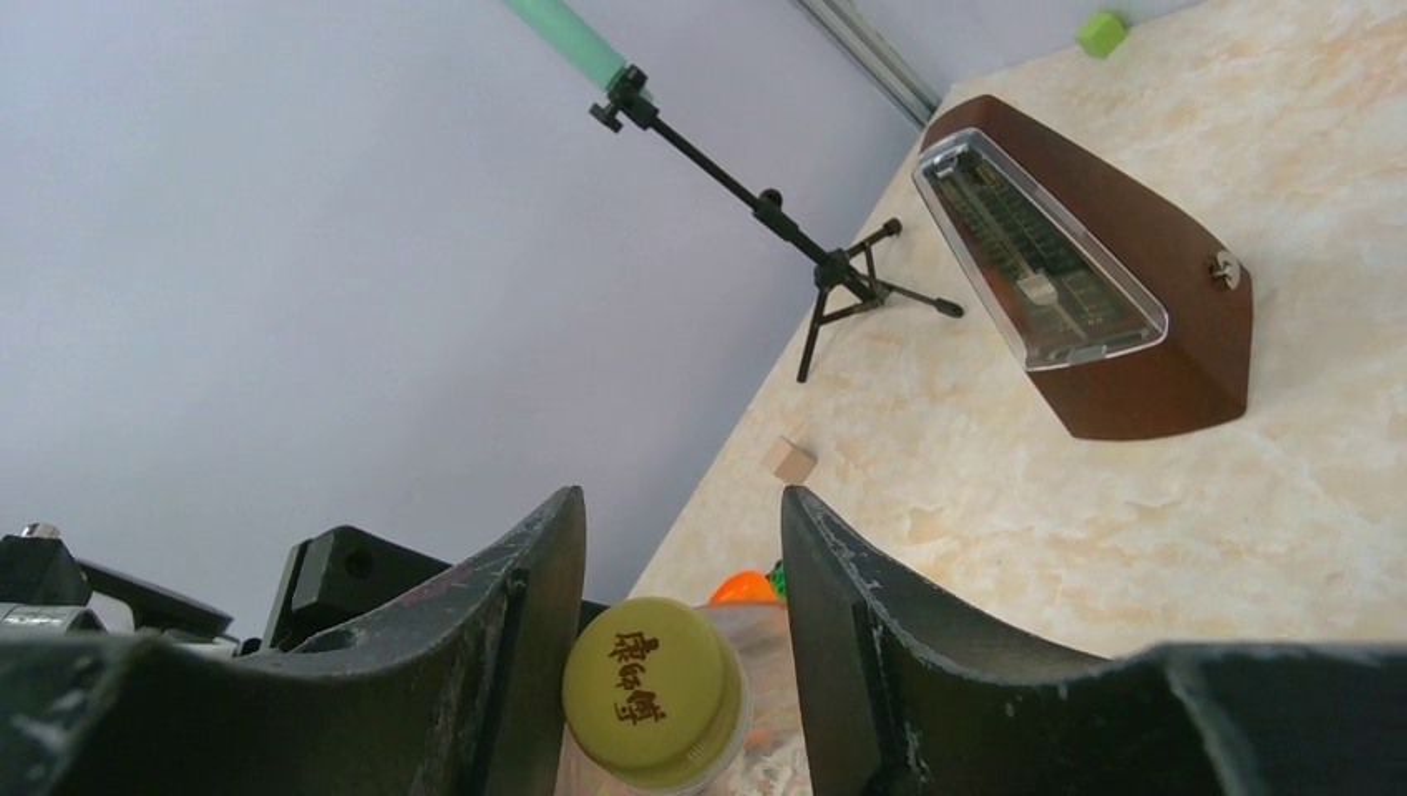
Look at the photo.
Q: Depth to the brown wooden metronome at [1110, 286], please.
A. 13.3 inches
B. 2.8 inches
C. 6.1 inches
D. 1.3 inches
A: A
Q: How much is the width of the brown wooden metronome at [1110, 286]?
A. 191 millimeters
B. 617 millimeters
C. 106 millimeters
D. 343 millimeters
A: C
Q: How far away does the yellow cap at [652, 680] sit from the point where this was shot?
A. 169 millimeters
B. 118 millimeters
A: B
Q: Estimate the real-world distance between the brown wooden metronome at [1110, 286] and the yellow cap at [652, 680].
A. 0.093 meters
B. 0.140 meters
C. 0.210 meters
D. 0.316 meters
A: D
